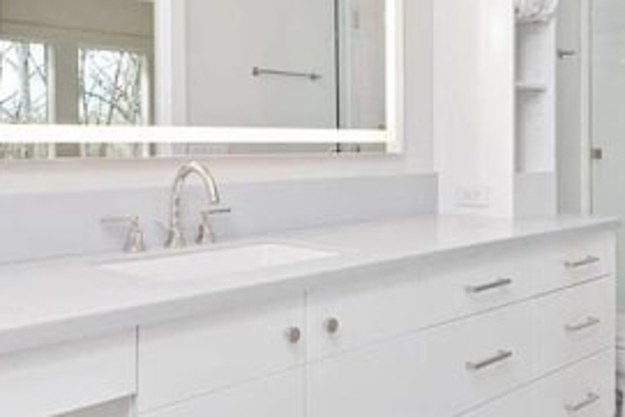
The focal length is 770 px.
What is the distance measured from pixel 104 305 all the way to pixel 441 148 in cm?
164

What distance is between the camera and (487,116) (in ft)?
8.17

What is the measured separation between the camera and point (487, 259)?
6.15ft

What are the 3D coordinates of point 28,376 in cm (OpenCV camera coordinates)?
(-39, 23, 112)

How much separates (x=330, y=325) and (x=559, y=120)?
6.49 feet

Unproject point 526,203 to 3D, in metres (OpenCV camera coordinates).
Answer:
(0.71, -0.02, 2.51)

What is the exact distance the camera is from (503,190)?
8.02 ft

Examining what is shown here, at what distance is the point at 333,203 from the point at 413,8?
770 millimetres

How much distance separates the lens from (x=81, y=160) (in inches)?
67.8

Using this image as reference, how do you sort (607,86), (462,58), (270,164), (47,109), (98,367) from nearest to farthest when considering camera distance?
1. (98,367)
2. (47,109)
3. (270,164)
4. (462,58)
5. (607,86)

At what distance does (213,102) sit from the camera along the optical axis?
197 cm

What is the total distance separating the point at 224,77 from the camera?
2.00 m

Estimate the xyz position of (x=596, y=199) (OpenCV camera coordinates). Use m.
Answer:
(1.18, -0.04, 3.13)

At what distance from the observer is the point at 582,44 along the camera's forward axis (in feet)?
10.3

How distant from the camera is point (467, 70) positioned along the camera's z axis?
8.29 feet

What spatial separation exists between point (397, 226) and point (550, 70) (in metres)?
0.87

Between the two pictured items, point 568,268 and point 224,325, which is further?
point 568,268

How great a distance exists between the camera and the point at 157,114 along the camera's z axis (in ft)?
6.09

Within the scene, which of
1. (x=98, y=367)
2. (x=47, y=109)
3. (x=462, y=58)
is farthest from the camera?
(x=462, y=58)

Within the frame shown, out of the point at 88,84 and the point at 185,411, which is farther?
the point at 88,84

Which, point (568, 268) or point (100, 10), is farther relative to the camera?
point (568, 268)

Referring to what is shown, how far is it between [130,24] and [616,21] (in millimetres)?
2169

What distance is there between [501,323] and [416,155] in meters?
0.81
